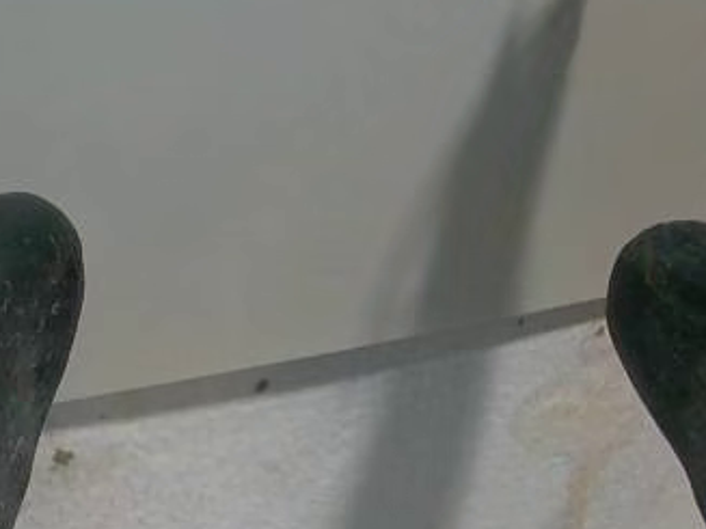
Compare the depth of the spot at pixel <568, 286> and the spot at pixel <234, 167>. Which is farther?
the spot at pixel <568, 286>

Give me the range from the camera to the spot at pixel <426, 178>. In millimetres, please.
about 230 mm

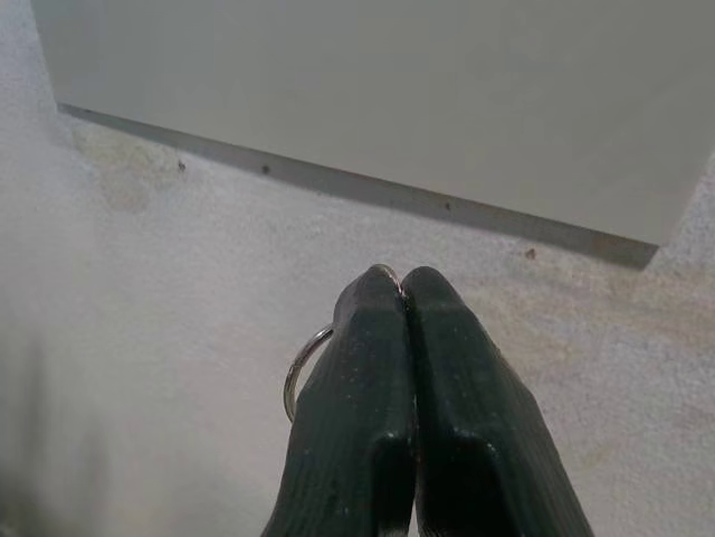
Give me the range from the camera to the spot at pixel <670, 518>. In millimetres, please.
about 156 mm

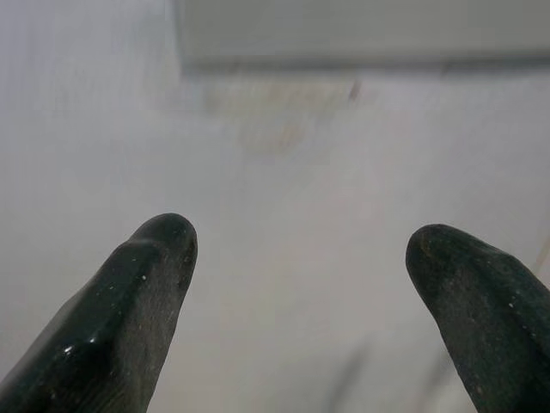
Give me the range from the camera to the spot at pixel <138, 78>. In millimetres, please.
about 176 mm

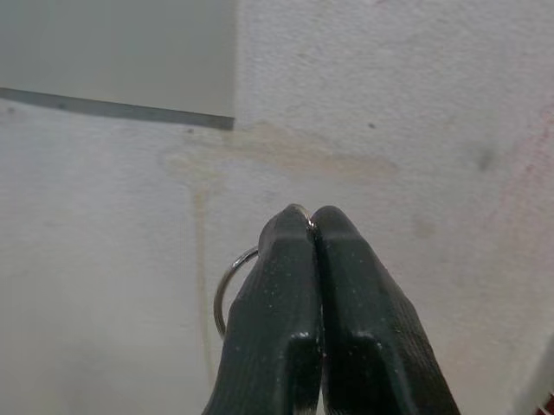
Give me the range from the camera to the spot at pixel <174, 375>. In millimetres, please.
about 378 mm

